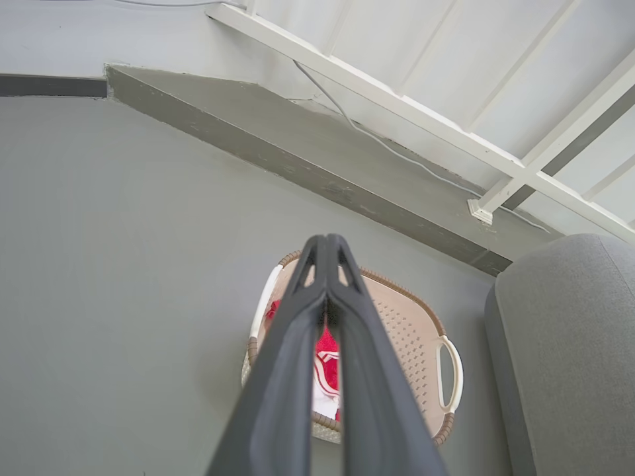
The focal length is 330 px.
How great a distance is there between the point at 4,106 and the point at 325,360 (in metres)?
0.769

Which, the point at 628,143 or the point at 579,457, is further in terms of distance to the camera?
the point at 628,143

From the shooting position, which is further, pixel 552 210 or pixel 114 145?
pixel 552 210

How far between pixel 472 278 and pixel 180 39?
3.032 feet

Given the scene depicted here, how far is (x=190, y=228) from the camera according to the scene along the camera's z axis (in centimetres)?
59.5

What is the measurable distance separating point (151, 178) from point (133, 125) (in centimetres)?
16.8

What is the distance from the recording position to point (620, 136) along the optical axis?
891 millimetres

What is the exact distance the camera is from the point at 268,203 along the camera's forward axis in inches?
28.24

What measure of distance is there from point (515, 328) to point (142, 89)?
2.989 feet

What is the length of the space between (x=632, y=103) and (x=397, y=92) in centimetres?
67.3

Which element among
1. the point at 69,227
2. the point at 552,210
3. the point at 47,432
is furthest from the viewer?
the point at 552,210

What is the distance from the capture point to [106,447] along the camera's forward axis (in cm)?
36.5

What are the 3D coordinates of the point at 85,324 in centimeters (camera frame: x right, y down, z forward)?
(-31.7, 11.9, 43.0)

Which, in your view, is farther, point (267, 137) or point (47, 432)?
point (267, 137)

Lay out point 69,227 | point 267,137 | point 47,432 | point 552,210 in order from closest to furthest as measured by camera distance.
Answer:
point 47,432, point 69,227, point 267,137, point 552,210

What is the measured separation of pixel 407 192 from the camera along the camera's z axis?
2.825 ft

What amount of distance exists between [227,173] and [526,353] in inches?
26.86

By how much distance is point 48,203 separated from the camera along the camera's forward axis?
510 mm

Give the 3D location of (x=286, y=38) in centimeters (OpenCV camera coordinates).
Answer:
(-7.0, -44.5, 69.3)

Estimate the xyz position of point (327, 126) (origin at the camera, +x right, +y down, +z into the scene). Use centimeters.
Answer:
(2.9, -32.0, 90.8)

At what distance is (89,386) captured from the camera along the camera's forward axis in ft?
1.286

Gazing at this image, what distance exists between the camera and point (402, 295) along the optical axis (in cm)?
52.4

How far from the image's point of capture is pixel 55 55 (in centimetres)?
59.7
